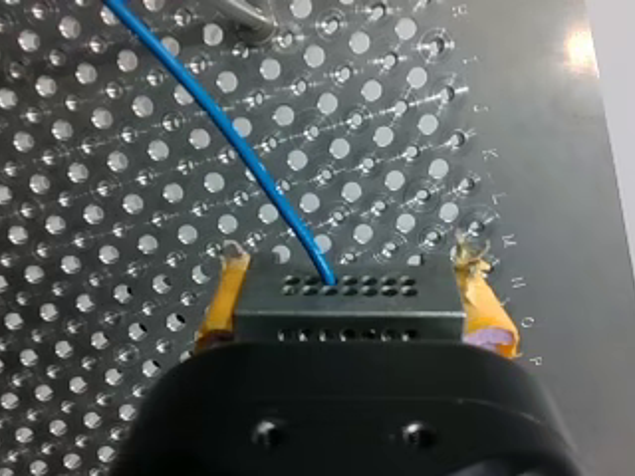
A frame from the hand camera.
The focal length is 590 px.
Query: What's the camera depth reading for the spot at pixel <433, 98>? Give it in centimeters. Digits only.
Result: 25.7
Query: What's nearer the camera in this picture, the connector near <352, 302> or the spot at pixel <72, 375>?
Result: connector near <352, 302>
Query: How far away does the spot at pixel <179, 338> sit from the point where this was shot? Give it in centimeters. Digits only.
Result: 29.7
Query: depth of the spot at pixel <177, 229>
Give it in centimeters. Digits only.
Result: 28.5
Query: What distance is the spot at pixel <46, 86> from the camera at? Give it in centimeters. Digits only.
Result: 27.7
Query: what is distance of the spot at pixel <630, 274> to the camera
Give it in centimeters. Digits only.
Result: 26.3
